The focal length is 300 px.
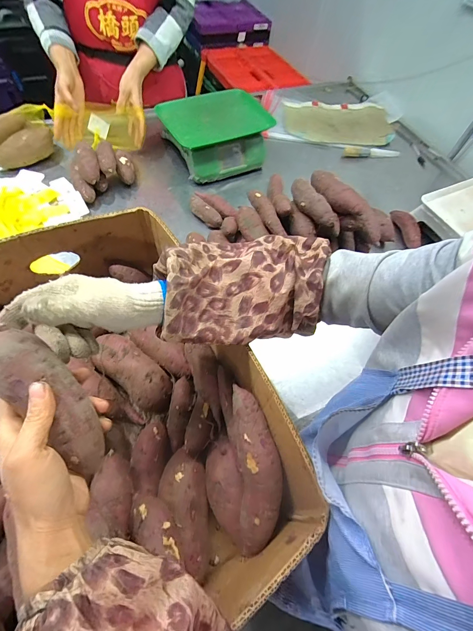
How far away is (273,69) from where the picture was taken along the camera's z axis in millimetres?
1490

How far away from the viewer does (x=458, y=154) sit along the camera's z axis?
917mm

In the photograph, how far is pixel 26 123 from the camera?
0.775 m

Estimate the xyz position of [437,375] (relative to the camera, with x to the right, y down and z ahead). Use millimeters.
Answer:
(153, 46, 225)

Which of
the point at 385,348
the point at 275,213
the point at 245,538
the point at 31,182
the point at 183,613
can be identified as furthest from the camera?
the point at 31,182

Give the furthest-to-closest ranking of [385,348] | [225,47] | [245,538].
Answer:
[225,47] > [245,538] > [385,348]

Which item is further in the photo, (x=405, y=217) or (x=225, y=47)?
(x=225, y=47)

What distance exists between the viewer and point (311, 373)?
59.5 centimetres

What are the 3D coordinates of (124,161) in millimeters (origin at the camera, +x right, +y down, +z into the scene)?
(-303, -417, 804)

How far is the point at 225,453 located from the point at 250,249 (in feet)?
0.955

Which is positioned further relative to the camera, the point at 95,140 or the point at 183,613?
the point at 95,140

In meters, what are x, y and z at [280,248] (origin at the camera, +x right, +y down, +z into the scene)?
(0.056, -0.085, 0.376)

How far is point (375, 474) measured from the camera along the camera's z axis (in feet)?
0.805

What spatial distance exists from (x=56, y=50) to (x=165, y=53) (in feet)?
0.900

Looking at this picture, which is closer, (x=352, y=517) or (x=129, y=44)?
(x=352, y=517)

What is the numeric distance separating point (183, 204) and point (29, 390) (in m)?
0.712

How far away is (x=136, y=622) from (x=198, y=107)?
105.3 centimetres

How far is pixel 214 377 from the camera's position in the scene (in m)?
0.461

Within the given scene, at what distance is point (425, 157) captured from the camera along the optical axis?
0.954 meters

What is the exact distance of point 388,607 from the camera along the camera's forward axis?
198 millimetres

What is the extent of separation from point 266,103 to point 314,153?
0.994ft

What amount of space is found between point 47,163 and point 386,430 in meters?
1.018

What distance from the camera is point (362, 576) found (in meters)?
0.222
